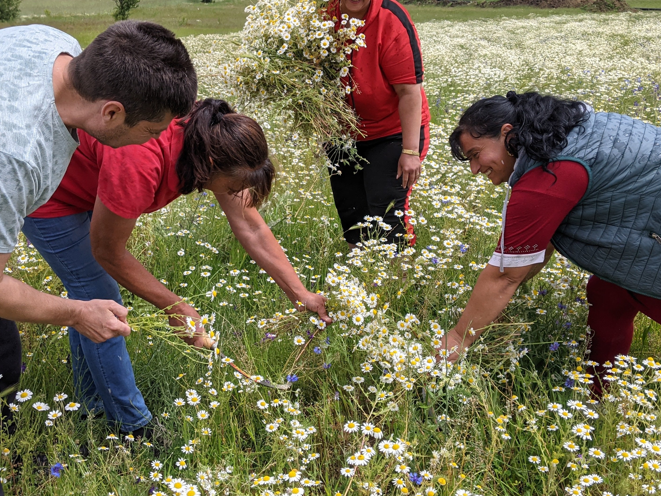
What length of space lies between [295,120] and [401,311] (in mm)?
1642

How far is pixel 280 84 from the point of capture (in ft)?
14.6

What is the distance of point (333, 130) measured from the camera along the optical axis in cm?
442

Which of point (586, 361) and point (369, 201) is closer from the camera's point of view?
point (586, 361)

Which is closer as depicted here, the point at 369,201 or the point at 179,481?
the point at 179,481

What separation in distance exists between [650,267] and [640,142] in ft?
1.79

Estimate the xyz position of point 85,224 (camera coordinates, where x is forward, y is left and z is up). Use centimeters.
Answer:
(298, 116, 11)

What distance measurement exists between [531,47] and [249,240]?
1706 centimetres

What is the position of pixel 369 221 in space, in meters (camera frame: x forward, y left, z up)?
(4.15, -0.25, 0.17)

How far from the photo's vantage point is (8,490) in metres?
2.61

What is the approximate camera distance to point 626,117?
3005 mm

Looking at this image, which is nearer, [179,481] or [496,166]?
[179,481]

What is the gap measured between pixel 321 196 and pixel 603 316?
10.1 ft

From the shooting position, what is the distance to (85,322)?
2.25m

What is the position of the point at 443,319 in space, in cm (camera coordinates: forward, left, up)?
(365, -64, -41)

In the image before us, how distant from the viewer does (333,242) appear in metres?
5.06

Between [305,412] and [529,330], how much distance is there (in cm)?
136

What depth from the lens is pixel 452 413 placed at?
118 inches

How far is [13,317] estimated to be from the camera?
2011 mm

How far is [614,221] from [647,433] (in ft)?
2.99

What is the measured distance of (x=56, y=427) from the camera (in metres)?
2.80

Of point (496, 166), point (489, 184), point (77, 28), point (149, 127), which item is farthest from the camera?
point (77, 28)

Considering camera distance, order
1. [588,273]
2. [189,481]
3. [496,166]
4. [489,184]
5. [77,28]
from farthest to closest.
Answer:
[77,28] > [489,184] > [588,273] > [496,166] > [189,481]
